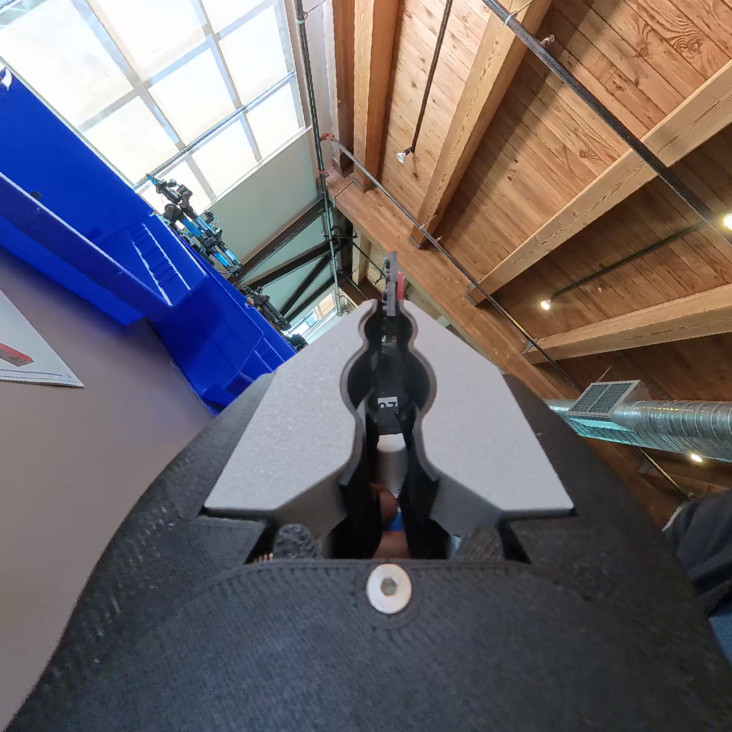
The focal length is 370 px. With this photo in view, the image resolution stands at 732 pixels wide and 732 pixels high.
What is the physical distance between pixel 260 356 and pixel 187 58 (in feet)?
11.335

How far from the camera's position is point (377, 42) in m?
3.067

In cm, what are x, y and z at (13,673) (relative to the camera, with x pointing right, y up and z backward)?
(-10.5, -9.1, -12.3)

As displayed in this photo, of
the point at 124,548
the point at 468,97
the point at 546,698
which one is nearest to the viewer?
the point at 546,698

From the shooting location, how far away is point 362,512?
18.5 centimetres

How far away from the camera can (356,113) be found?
4.022 metres

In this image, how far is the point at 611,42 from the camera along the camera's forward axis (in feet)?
6.395

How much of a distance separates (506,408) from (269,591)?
2.30 inches

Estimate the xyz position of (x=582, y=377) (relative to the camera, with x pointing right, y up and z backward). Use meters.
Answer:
(2.943, -0.133, -4.813)

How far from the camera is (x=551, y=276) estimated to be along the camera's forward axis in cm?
397.1

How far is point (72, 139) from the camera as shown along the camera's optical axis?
1.651 ft

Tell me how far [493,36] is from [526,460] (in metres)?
3.109

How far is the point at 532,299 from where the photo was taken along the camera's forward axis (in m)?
4.573

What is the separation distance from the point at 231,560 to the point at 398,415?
172 mm

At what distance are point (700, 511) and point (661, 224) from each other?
3.227m

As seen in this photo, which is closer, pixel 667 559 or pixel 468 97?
pixel 667 559

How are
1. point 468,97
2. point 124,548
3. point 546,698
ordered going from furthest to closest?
point 468,97
point 124,548
point 546,698

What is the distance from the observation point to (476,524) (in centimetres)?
6.6

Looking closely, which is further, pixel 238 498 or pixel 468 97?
pixel 468 97

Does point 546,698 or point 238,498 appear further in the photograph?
point 238,498

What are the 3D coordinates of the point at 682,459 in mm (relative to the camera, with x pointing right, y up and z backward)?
(3968, -1148, -4447)

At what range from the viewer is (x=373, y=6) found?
2712 mm

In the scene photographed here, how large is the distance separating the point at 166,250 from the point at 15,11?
2.853 metres
